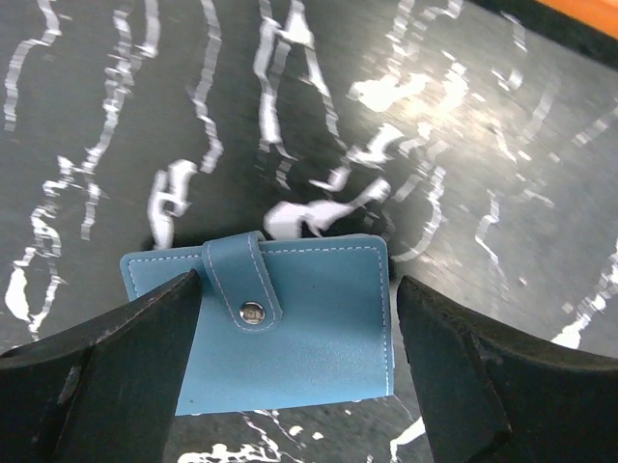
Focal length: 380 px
Measured left/right from the fingertips, the small blue bi-fold card holder at pixel (x=314, y=346) sits 0.7 cm to the right.
